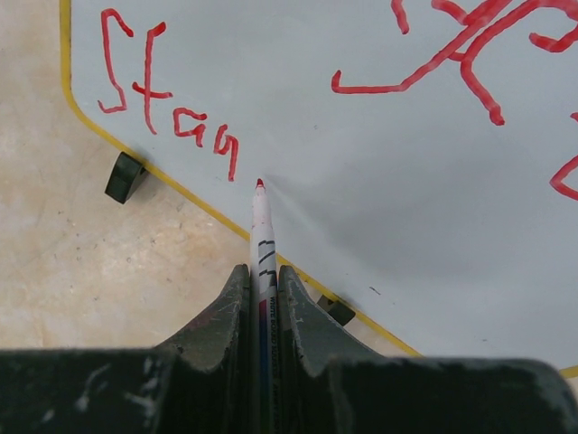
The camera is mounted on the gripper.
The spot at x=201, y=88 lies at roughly 17.4 cm from the camera.
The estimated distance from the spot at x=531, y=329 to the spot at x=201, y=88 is 18.8 cm.
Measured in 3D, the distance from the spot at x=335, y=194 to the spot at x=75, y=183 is 17.0 cm.
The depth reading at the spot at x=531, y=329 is 18.2 cm.
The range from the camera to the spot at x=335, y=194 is 18.1 cm.
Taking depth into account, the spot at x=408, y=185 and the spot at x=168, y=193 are 15.4 cm apart.
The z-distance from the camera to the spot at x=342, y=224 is 19.1 cm.
